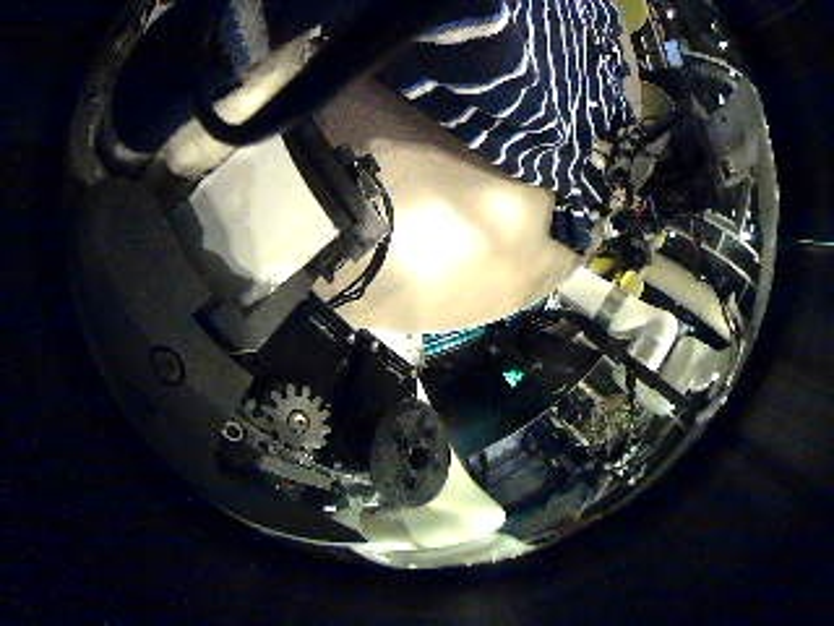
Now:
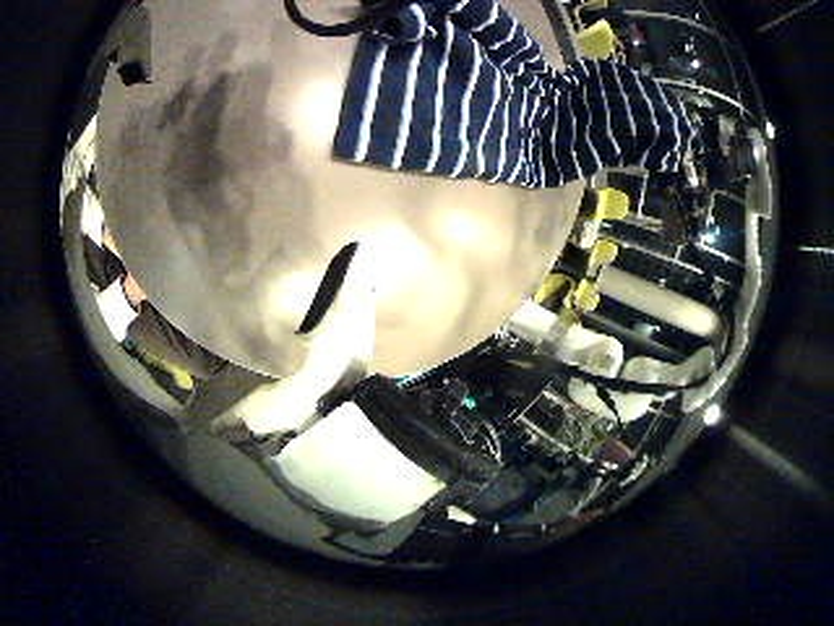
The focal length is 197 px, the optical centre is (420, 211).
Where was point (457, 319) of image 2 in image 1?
[515, 266]
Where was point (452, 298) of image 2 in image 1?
[511, 236]
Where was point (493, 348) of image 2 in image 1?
[543, 319]
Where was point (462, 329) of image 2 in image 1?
[519, 282]
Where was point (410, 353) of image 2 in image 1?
[461, 301]
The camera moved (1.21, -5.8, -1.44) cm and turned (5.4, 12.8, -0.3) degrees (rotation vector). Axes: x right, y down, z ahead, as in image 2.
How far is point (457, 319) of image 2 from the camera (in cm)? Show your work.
In image 1: (515, 266)
Lens distortion: too large to triangulate
Estimated depth ≈ 24.1 cm
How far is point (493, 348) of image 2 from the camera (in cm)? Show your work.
In image 1: (543, 319)
Lens distortion: too large to triangulate
Estimated depth ≈ 46.5 cm
